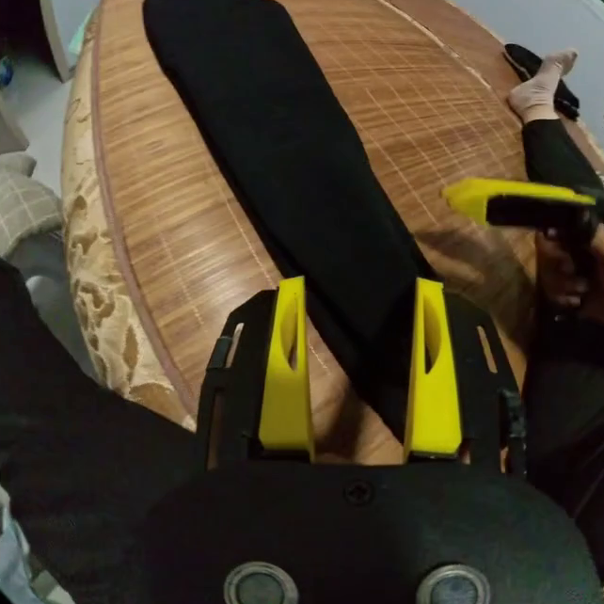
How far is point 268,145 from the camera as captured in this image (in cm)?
27.9

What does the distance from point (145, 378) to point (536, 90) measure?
3.124 ft

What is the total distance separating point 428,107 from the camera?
14.24 inches

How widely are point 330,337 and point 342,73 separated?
0.427m

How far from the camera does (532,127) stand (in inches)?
14.70

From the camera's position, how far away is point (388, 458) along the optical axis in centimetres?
23.9

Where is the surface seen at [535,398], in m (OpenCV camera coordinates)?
(0.316, 0.144, 0.260)

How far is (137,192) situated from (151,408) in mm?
223

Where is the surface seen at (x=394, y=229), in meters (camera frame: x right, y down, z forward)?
(0.106, -0.085, 0.286)

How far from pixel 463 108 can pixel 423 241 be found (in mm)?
369

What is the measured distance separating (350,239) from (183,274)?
0.567 ft

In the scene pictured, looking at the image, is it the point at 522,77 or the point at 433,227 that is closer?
the point at 433,227

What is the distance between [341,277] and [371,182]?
0.424 ft

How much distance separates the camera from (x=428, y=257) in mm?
296

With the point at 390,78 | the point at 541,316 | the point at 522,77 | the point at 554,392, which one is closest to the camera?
the point at 554,392

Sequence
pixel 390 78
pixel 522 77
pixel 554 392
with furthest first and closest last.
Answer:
1. pixel 522 77
2. pixel 390 78
3. pixel 554 392

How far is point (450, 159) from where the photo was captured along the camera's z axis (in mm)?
342

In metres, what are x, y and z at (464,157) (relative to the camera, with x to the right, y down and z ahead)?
(0.265, -0.247, 0.348)

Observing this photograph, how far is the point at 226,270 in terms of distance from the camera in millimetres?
256

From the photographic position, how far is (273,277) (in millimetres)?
262

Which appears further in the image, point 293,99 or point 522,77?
point 522,77

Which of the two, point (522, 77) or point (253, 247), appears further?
point (522, 77)

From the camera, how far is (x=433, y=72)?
0.393 m
